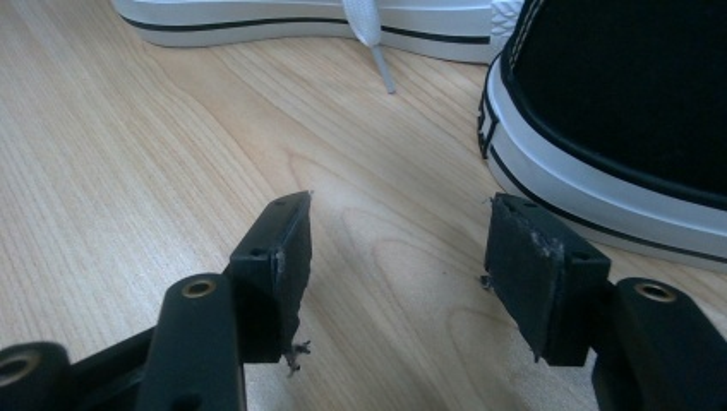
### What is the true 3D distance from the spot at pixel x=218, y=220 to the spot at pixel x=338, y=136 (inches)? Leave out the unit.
2.0

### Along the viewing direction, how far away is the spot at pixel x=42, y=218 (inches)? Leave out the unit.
5.2

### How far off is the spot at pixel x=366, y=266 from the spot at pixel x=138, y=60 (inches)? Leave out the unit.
5.7

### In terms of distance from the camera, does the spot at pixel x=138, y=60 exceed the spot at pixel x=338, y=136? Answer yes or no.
yes

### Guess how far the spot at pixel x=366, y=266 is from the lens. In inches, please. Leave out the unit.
4.4

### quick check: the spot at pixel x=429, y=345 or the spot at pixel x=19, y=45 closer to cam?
spot at pixel x=429, y=345

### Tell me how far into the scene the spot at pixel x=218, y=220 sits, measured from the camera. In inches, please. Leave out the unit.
4.9

